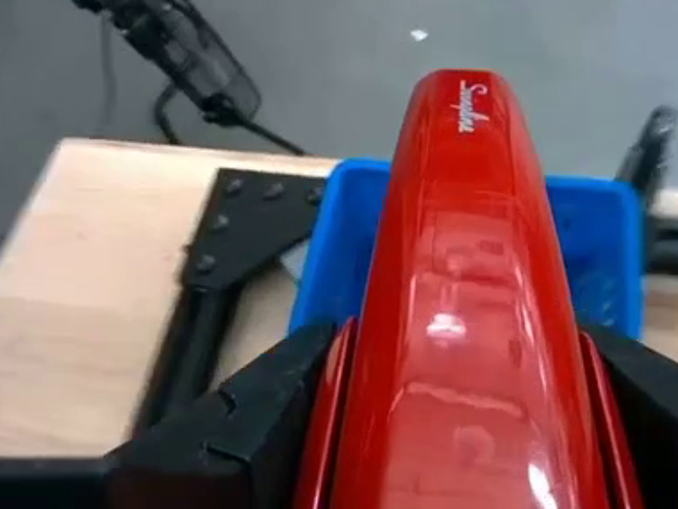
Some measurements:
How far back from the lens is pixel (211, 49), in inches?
Looks like 53.6 in.
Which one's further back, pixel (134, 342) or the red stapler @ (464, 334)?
I think pixel (134, 342).
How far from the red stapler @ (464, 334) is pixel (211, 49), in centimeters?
Roughly 140.8 cm.
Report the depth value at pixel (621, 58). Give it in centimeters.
Roughly 138.2 cm from the viewpoint.
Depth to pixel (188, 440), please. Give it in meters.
Its depth is about 0.064 m.
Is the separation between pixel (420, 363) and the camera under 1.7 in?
No.
